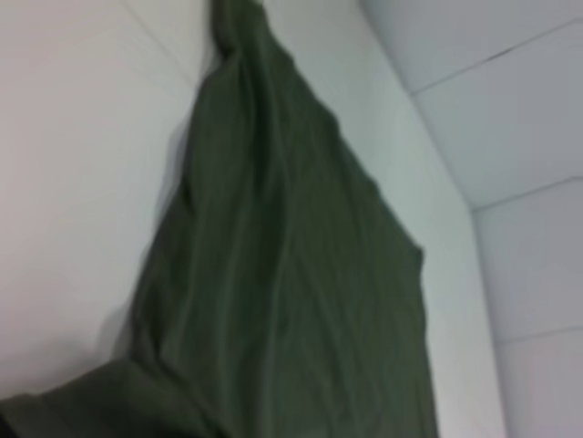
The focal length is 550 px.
**Give the 3D distance separating the spot at <207, 220> and the shirt located at <291, 275>. Give it in m. A rough figure will do.**
0.12 metres

**The shirt located at <291, 275> — depth? Give it in m. A rough figure will do.**
Close to 0.47 metres.

**What distance separates the spot at <462, 102> from the spot at <172, 269>? Give it in m. A rough figure will do.**
That's roughly 0.90 metres.

**the depth at the spot at <246, 184>? Give it in m. A rough figure will do.**
0.44 metres or so.

**Who's farther from the camera here, the spot at <207, 220> or the spot at <485, 258>?**
The spot at <485, 258>.

**Report the depth value at the spot at <462, 102>. Give it in m. A rough figure will do.**
I'd estimate 1.09 metres.

**Which has the larger distance to the camera, the spot at <172, 269> or the spot at <340, 111>?**
My answer is the spot at <340, 111>.

**For this image, determine the depth of the spot at <407, 250>. Give it in m. A rough figure will do.**
I'd estimate 0.77 metres.

